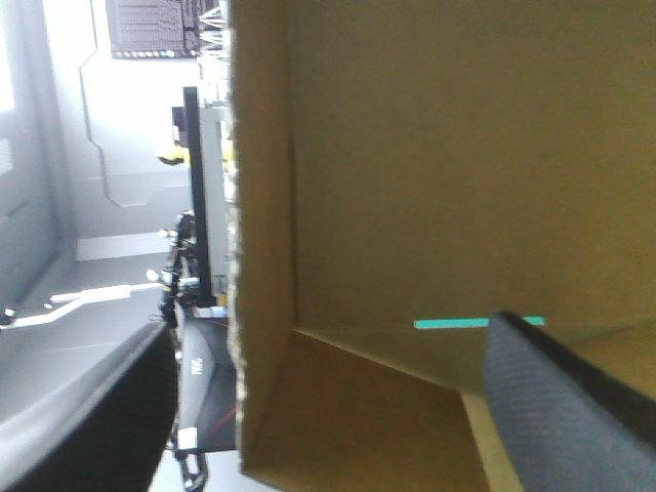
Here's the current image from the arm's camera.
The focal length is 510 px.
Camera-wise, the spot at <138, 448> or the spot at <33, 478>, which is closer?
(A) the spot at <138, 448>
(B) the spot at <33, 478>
B
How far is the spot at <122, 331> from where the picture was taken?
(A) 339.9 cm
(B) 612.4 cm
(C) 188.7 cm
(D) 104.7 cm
A
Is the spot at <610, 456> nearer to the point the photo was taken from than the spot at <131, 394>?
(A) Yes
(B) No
A
